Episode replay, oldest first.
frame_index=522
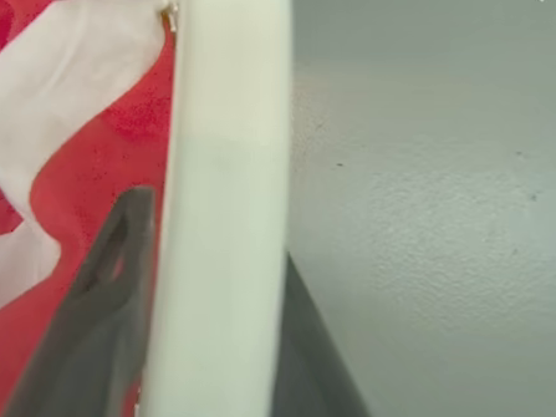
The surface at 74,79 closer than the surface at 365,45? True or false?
true
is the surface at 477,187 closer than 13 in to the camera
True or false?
true
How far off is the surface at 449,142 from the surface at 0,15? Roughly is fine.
As the crow flies, the surface at 0,15 to the surface at 449,142 is 6 in.
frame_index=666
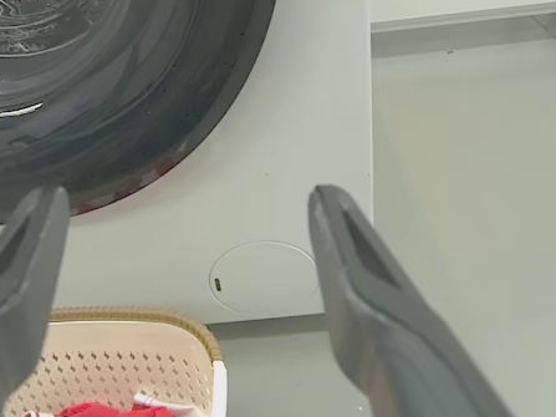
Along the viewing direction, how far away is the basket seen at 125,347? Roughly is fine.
The distance from the camera to the basket seen at 125,347 is 21 in.
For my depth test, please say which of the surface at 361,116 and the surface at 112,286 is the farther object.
Checking the surface at 361,116 against the surface at 112,286, the farther from the camera turns out to be the surface at 112,286.
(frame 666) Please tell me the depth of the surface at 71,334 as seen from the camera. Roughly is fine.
Measured from the camera, the surface at 71,334 is 21 in away.
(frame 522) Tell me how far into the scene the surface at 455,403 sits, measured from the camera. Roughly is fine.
Relative to the camera, the surface at 455,403 sits at a depth of 8 in.
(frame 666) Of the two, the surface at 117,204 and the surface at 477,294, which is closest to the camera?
When the surface at 117,204 and the surface at 477,294 are compared by distance to the camera, the closer is the surface at 117,204.
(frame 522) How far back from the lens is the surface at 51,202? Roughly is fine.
The distance from the camera to the surface at 51,202 is 6 in.
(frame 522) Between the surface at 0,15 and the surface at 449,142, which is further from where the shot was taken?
Comparing the surface at 0,15 and the surface at 449,142, the more distant object is the surface at 449,142.
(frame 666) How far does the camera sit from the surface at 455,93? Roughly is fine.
The distance between the lens and the surface at 455,93 is 43 in.
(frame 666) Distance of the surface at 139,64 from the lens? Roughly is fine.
The camera sees the surface at 139,64 at a depth of 18 in.
